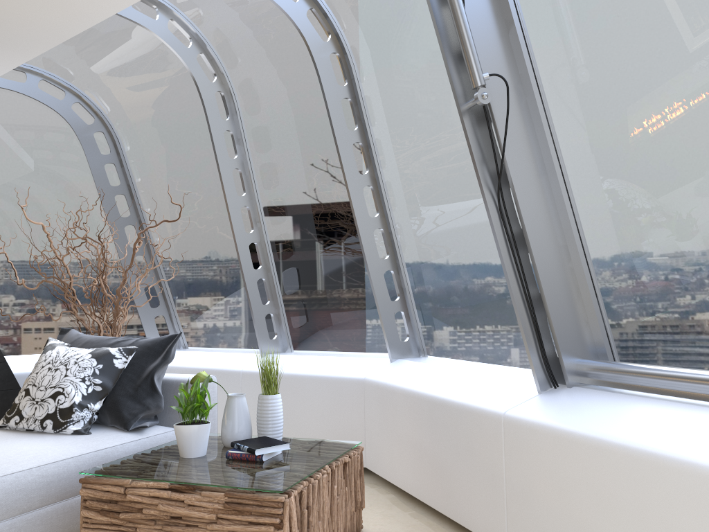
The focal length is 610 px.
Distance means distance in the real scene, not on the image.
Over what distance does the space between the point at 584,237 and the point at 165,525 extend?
2.08 metres

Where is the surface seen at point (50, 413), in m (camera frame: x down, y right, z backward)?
(0.79, -1.62, -3.28)

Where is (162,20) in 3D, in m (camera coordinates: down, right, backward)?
(-1.71, -1.34, -4.29)

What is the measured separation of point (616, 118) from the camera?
231cm

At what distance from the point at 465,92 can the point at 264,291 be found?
2.95 meters

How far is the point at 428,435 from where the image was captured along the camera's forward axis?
320 cm

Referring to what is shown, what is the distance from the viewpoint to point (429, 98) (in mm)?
3389

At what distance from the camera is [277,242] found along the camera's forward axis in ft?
16.1

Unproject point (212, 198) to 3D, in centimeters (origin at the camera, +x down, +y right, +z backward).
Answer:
(-57, -121, -521)

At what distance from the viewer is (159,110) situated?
527 cm

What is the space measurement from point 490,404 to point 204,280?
11.3 ft

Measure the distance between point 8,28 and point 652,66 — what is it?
3761 mm

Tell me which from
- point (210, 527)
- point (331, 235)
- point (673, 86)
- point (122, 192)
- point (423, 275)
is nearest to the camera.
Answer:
point (673, 86)

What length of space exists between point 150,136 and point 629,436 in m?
4.70

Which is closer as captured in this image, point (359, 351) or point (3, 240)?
point (359, 351)

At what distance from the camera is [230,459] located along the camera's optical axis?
9.02ft

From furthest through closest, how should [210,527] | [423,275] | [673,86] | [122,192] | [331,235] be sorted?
[122,192] > [331,235] > [423,275] > [210,527] > [673,86]

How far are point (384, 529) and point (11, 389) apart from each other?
2.92 meters

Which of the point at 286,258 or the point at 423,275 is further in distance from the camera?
the point at 286,258

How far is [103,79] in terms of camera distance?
529 cm

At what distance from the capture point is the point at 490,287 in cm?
337

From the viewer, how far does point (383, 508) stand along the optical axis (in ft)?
11.0

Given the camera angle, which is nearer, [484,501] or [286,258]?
[484,501]
